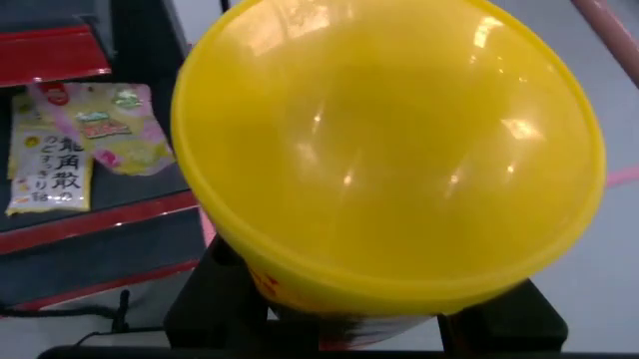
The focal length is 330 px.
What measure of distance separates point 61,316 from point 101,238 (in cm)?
25.2

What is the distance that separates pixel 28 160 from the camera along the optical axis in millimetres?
608

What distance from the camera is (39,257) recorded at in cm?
93.7

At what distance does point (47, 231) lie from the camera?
2.013 ft

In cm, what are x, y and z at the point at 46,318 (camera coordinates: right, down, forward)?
(-80.2, 40.7, 95.8)

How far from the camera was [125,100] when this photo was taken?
50.8cm

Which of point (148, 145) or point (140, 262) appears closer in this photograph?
point (148, 145)

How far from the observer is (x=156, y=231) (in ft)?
3.295

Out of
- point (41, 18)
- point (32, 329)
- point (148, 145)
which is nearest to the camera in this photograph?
point (41, 18)

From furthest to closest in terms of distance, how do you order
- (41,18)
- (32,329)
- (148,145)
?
1. (32,329)
2. (148,145)
3. (41,18)

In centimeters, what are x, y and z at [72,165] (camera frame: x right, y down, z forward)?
(-47.1, -2.8, 61.9)

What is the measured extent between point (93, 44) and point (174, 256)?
83.5 centimetres

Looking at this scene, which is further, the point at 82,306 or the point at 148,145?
the point at 82,306

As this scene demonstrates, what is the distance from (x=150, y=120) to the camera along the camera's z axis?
1.752 feet

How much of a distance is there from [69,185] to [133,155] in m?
0.140

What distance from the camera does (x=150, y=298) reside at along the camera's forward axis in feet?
3.435

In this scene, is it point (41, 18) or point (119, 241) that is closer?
point (41, 18)

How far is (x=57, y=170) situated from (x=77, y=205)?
79 millimetres

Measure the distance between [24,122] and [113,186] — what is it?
0.703ft

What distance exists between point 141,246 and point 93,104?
0.606m

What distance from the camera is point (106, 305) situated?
1.000 meters

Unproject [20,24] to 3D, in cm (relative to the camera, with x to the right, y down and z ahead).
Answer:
(-23.6, -12.3, 25.8)

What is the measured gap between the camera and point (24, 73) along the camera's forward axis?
278 millimetres
